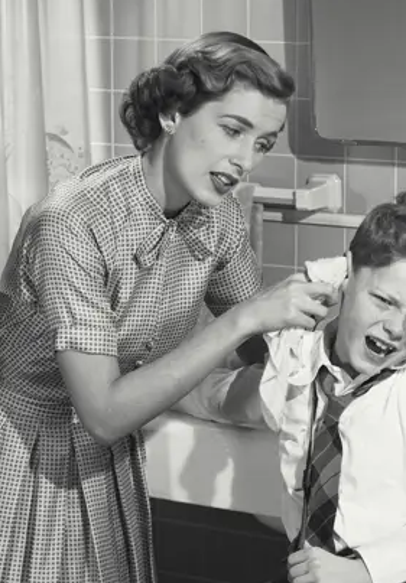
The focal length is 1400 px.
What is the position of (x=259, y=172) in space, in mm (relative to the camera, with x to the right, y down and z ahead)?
(114, -241, 2829)

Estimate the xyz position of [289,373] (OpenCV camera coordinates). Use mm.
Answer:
(126, 118, 2034)

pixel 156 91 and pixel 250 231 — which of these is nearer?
pixel 156 91

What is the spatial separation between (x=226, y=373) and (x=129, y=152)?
0.67 m

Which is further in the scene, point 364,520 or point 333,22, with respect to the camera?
point 333,22

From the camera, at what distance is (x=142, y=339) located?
6.70ft

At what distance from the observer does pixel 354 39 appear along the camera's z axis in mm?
2609

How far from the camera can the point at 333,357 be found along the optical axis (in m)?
2.03

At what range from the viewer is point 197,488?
242cm

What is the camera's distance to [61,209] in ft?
6.35

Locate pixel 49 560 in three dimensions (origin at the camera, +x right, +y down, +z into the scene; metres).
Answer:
(-0.22, 0.39, 2.06)

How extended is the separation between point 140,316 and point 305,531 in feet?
1.26

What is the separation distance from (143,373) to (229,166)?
0.30 metres

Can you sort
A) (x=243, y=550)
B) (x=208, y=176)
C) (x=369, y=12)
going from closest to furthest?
(x=208, y=176) → (x=369, y=12) → (x=243, y=550)

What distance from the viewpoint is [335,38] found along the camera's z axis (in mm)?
2626

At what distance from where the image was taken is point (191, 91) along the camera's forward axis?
75.1 inches

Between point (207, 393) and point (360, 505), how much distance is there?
57 centimetres

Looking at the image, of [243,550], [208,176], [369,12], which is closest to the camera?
[208,176]

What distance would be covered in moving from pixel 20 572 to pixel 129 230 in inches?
20.8

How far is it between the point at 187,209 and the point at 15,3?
809 millimetres

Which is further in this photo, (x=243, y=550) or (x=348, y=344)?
(x=243, y=550)

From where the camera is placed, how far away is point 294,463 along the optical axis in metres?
2.02

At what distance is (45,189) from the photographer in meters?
2.78
